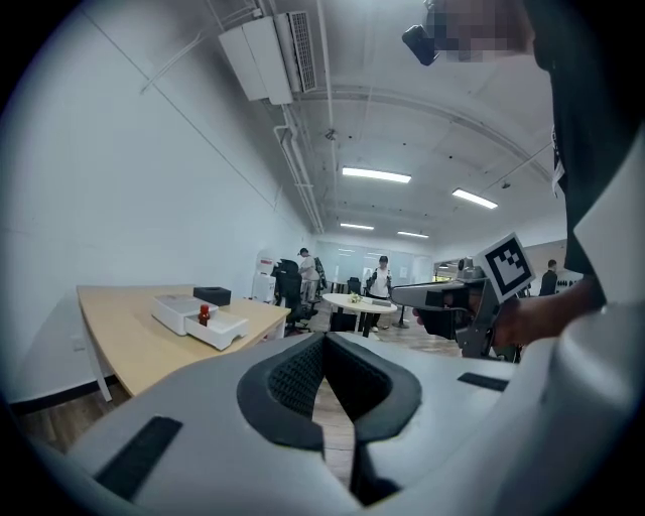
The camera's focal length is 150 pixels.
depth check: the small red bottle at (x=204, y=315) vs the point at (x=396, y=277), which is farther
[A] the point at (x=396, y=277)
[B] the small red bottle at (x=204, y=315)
[A]
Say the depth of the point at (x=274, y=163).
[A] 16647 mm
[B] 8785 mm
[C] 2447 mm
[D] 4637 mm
[C]
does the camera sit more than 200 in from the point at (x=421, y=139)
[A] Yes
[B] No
[B]
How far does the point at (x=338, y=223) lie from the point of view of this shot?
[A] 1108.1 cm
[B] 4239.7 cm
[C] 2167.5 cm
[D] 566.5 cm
[D]
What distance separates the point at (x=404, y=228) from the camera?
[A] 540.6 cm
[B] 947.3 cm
[A]
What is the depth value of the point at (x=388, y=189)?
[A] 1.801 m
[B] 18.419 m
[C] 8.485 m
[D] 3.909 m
[D]
